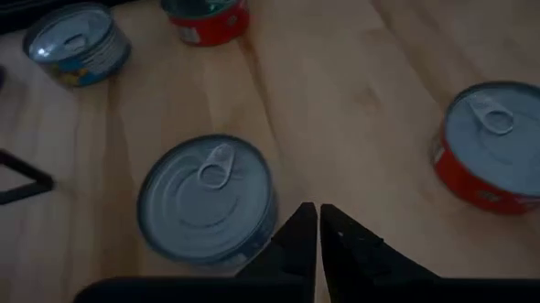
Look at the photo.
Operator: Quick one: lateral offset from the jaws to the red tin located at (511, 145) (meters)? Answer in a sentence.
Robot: I need to move sideways to line up with the red tin located at (511, 145), and the move is 0.122 meters right.
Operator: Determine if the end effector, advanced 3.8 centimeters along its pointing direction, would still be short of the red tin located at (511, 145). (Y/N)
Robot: Y.
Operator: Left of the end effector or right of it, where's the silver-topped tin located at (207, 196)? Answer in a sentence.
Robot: With the gripper as reference, the silver-topped tin located at (207, 196) sits to the left.
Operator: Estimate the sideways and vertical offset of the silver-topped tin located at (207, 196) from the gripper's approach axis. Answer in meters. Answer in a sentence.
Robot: The in-plane displacement from the gripper axis to the silver-topped tin located at (207, 196) amounts to 0.063 meters left and 0.022 meters down.
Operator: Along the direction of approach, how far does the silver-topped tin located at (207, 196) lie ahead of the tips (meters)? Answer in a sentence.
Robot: The forward offset of the silver-topped tin located at (207, 196) from the gripper's fingertips along the tool axis is 0.066 meters.
